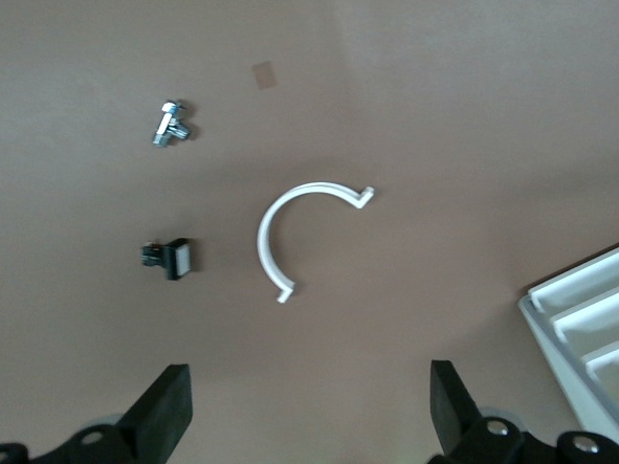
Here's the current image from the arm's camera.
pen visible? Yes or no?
No.
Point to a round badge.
Not in the image.
Determine the left-right offset of the bolt at (170, 124) from the fingertips. A rough figure will do. Say it as you would aloud.
Left: one hundred ninety-seven millimetres.
